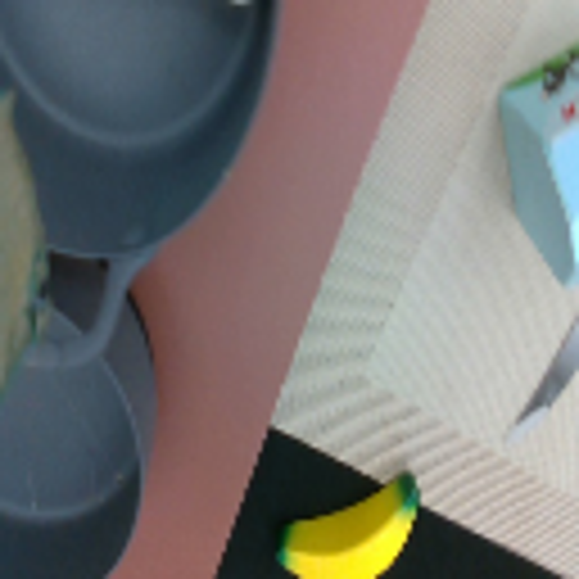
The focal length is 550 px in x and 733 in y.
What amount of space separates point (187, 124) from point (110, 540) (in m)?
0.15

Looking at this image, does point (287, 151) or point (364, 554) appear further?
point (364, 554)

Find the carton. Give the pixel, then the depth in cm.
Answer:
(545, 160), 24.4 cm

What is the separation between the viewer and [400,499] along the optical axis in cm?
34.0

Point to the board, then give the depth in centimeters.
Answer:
(341, 205), 25.8 centimeters

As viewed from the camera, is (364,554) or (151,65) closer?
(151,65)

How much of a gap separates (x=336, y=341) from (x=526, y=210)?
0.11m

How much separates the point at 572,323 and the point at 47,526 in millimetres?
294

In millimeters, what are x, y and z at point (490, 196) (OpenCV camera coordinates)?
(106, -39, 289)

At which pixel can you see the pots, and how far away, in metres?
[137,115], 0.251 metres

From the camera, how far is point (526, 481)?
34.7 cm

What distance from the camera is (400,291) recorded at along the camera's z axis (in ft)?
0.99

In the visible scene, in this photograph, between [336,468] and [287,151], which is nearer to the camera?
[287,151]

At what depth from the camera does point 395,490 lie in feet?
1.12

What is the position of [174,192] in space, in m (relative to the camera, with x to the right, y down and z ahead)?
(-0.045, -0.031, 0.218)

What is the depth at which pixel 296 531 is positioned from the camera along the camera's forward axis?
35.0 centimetres

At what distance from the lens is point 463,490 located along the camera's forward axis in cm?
34.8

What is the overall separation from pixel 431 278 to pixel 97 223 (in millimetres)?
175

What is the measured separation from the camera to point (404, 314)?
306 millimetres

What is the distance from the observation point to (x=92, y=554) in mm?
267

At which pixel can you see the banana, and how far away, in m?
[350,531], 0.344 m
